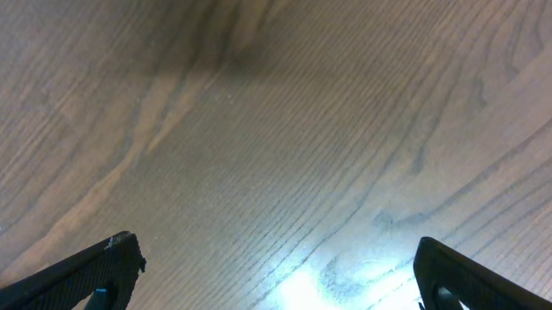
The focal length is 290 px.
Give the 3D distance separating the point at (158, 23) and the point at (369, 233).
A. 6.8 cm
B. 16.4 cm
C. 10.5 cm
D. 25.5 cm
D
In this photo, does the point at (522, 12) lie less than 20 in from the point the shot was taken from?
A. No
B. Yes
B
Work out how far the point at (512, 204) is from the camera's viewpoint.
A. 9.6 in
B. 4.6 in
A
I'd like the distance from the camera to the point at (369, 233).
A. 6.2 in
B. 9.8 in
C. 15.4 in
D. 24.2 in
B
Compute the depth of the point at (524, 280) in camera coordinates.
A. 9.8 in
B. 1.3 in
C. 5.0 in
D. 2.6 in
A
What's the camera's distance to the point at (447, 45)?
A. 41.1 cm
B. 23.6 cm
B
